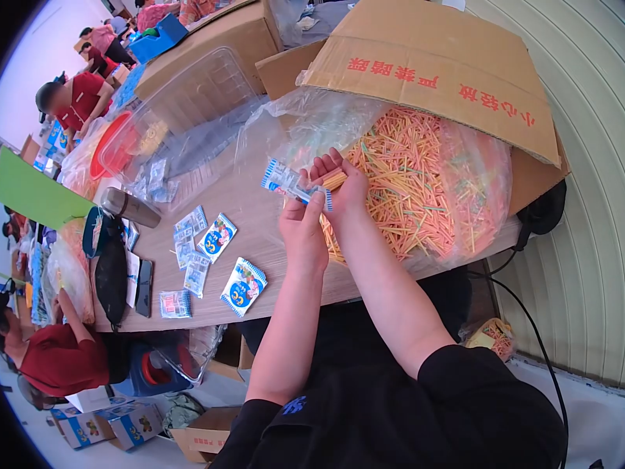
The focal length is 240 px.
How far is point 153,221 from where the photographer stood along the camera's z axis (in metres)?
0.590

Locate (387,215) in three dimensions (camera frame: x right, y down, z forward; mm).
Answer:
(146, -38, 452)

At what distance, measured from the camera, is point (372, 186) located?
46.1 cm

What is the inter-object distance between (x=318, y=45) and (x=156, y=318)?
2.362 ft

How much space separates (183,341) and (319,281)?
0.855 m

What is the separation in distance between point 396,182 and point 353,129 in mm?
131

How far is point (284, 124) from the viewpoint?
1.509ft

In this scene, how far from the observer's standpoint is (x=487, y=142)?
332 millimetres

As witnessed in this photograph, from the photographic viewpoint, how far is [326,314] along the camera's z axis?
557 mm

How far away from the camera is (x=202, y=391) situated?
1.035 m

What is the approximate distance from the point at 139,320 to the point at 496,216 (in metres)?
0.937

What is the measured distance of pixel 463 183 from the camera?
414 millimetres

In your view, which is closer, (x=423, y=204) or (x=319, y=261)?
(x=319, y=261)

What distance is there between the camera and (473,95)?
0.233m

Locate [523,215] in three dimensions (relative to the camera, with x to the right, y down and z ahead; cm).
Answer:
(46.5, -4.1, 38.1)

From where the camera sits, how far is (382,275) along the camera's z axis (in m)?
0.336

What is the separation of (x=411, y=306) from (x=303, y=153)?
37.3 centimetres

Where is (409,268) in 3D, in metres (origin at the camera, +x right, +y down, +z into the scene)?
(0.184, 0.067, 0.432)

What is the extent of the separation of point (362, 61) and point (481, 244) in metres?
0.408

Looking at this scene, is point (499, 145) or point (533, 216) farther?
point (533, 216)
